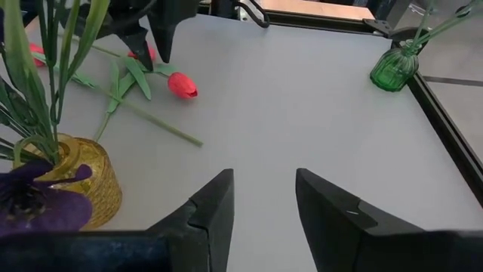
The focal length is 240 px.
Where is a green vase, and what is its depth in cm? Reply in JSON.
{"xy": [396, 67], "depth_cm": 42.3}
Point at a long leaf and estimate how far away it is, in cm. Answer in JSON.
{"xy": [131, 64], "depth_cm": 38.1}
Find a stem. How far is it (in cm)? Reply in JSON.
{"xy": [161, 124], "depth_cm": 34.0}
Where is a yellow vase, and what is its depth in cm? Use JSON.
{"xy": [81, 151], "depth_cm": 20.8}
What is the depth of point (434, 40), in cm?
242.0
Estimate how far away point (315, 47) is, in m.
0.494
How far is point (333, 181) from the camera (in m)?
0.323
